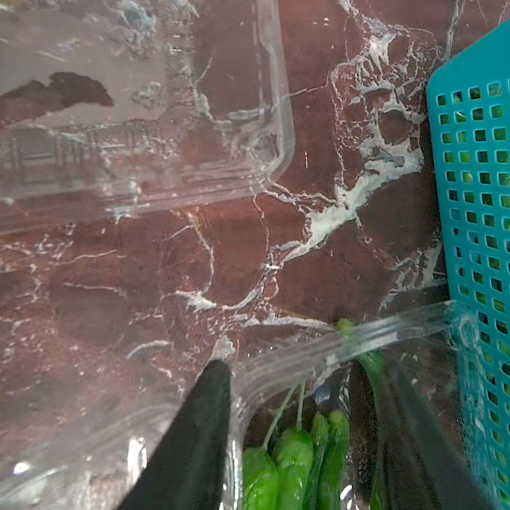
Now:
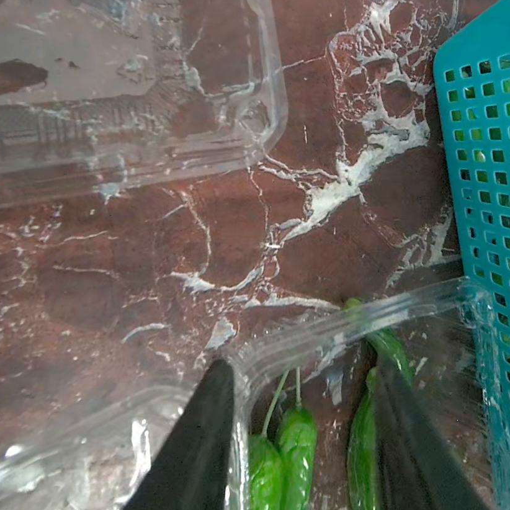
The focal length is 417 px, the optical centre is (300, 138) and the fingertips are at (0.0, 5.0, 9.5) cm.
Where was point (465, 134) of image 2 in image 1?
[454, 156]
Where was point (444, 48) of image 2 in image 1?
[437, 75]
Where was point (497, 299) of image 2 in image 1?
[480, 319]
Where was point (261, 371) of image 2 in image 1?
[256, 391]
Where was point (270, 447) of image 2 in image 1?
[269, 461]
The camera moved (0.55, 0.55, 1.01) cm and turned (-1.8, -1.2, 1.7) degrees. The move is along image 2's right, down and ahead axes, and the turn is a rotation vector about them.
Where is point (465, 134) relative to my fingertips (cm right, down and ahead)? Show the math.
In image 1: (454, 156)
Lens distortion: small, but non-square pixels can throw off triangulation
Depth ≈ 23.3 cm
Right of the camera = (x − centre x) × depth ÷ focal length = (465 − 300) × 23.3 ÷ 417 = 9.2 cm
Down from the camera = (y − centre y) × depth ÷ focal length = (134 − 138) × 23.3 ÷ 417 = -0.2 cm
Offset = (right, down, depth) − fingertips = (9.2, -0.2, 23.3) − (0.0, 5.0, 9.5) = (9.2, -5.2, 13.8) cm
Between the fingers? no
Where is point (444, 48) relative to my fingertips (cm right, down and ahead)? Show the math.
In image 1: (437, 75)
Lens distortion: small, but non-square pixels can throw off triangulation
Depth ≈ 24.2 cm
Right of the camera ≈ 8.4 cm
Down from the camera ≈ -4.9 cm
Offset = (right, down, depth) − fingertips = (8.4, -4.9, 24.2) − (0.0, 5.0, 9.5) = (8.4, -9.9, 14.7) cm
Between the fingers? no
